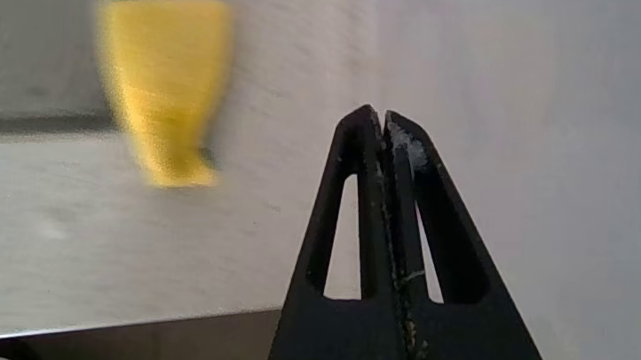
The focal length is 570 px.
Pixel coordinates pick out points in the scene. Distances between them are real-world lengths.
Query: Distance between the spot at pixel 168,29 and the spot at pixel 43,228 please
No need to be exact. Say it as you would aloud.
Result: twelve centimetres
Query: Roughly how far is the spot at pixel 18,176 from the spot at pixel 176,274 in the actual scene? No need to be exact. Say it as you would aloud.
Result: nine centimetres
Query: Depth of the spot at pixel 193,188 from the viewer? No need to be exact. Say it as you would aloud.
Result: thirty-one centimetres
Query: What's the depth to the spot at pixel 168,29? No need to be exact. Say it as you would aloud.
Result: thirty centimetres
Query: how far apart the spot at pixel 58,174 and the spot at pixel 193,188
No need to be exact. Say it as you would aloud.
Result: seven centimetres
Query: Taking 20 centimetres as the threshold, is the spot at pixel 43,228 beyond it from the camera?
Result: yes
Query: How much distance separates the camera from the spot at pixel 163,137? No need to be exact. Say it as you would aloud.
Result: thirty centimetres
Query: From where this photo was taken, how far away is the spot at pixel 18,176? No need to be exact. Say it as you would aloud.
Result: twenty-nine centimetres
